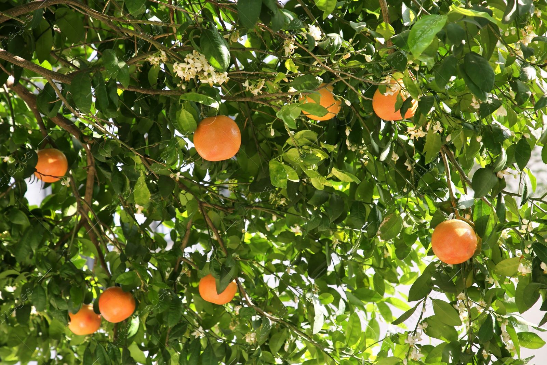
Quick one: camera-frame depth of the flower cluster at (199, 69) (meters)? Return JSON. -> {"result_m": 1.172}
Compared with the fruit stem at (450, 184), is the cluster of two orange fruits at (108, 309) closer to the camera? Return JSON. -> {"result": false}
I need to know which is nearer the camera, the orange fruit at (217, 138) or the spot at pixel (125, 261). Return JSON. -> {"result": "orange fruit at (217, 138)"}
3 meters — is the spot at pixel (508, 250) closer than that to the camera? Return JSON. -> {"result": true}
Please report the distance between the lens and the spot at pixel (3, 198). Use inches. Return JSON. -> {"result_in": 69.3}
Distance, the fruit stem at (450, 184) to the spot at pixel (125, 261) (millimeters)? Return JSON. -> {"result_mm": 797}
